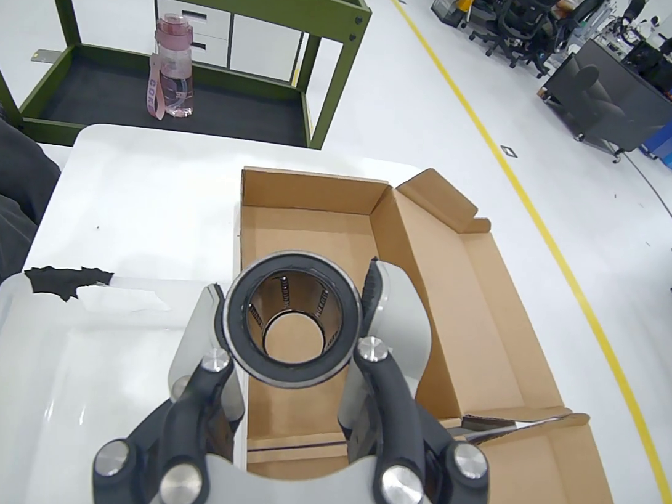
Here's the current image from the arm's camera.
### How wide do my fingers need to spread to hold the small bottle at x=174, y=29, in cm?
7 cm

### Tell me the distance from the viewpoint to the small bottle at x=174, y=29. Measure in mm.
607 mm

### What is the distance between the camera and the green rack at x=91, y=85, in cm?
74 cm

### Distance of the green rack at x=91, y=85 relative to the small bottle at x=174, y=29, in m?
0.31 m

